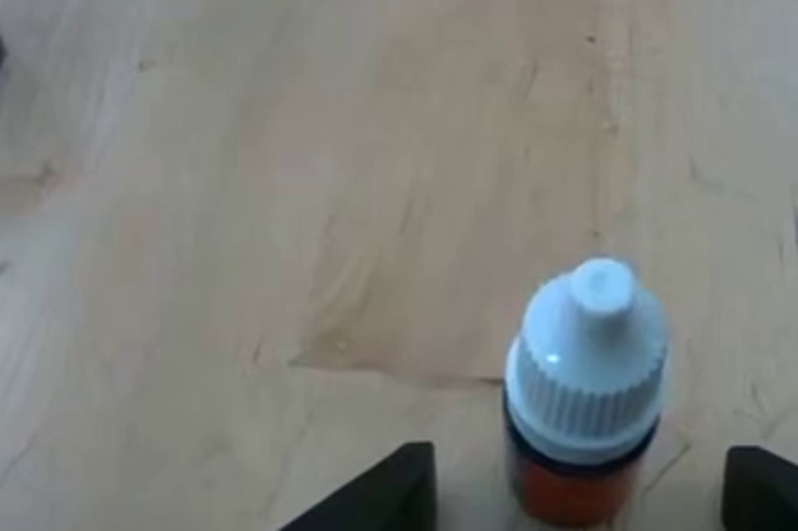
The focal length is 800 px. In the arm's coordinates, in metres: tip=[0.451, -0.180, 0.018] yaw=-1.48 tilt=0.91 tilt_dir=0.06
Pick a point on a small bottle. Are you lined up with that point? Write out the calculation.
Small bottle: at (583, 392)
Spot straight below the gripper: (584, 478)
Error right in the picture ≈ -0.005 m
Error up in the picture ≈ -0.006 m (measured parallel to the ground, though from here the point appears above the landing spot)
Picture right, in the arm's axes = (cos(yaw), sin(yaw)) = (cos(-1.48), sin(-1.48)) = (0.091, -0.996)
Picture up, in the arm's axes = (-sin(yaw), cos(yaw)) = (0.996, 0.091)
Move = error right × picture right + error up × picture up = -0.005 × (0.091, -0.996) + (-0.006) × (0.996, 0.091) = (-0.006, 0.004) m
New position = tip + move = (0.451, -0.180) + (-0.006, 0.004) = (0.445, -0.176) m
Distance to move = √((-0.006)² + 0.004²) = 0.007 m
Lined up (within 0.02 m)? 0.007 < 0.02, so yes
